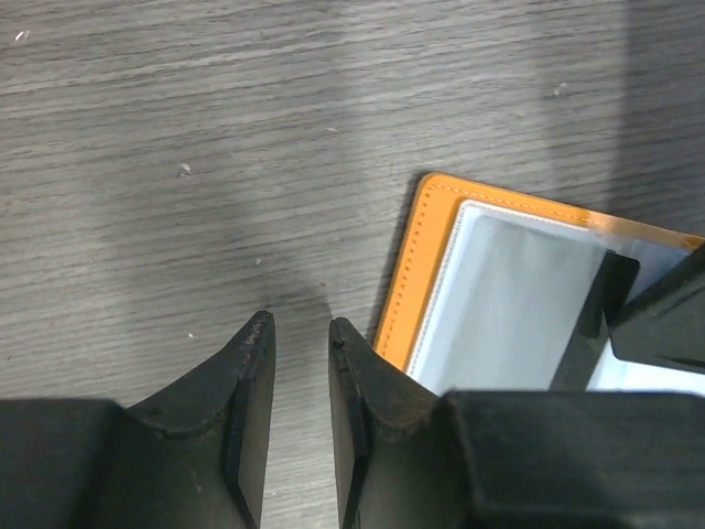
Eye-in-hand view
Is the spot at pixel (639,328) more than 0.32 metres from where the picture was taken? No.
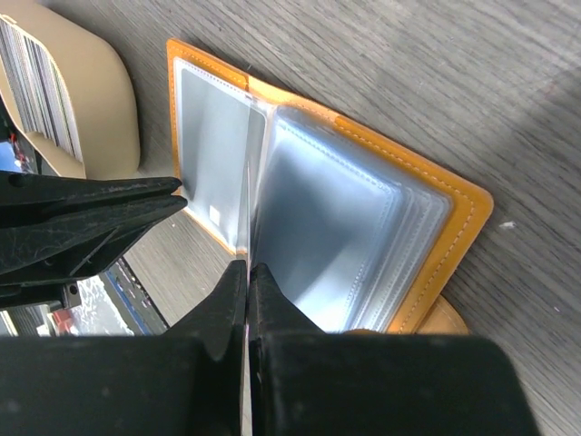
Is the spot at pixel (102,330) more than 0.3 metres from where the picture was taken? Yes.
